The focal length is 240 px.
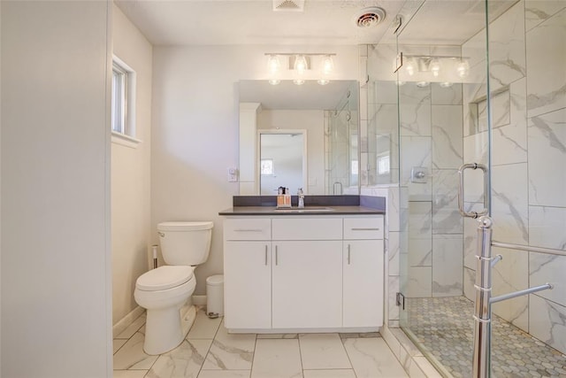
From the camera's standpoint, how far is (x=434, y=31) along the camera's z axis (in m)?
1.83

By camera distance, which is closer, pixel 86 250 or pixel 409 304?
pixel 86 250

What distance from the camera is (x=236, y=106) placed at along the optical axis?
2.19m

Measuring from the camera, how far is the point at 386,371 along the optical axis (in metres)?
1.38

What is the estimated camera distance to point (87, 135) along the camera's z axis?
583 mm

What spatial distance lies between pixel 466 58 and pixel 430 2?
1.62 feet

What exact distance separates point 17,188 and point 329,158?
2039 millimetres

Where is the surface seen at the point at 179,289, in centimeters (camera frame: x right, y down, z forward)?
(-65, 63, 152)

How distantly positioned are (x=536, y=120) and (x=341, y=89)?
4.43ft

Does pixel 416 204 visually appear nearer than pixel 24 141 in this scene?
No

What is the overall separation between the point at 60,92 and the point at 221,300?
1836 millimetres

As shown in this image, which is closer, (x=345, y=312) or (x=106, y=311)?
(x=106, y=311)

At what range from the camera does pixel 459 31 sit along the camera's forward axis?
1786 mm

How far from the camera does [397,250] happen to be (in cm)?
166

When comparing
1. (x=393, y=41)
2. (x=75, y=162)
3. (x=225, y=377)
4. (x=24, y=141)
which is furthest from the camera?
(x=393, y=41)

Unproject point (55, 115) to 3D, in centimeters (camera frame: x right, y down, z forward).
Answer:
(-48, -15, 50)

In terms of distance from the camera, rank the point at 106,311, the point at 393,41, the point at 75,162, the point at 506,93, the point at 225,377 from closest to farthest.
1. the point at 75,162
2. the point at 106,311
3. the point at 225,377
4. the point at 506,93
5. the point at 393,41

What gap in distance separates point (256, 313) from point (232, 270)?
1.11 feet

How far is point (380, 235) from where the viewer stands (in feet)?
5.48

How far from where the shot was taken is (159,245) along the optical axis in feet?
6.93

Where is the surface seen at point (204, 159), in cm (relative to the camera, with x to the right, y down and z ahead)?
(-72, -27, 219)

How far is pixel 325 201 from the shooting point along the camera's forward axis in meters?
2.23

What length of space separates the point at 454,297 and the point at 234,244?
1615 mm
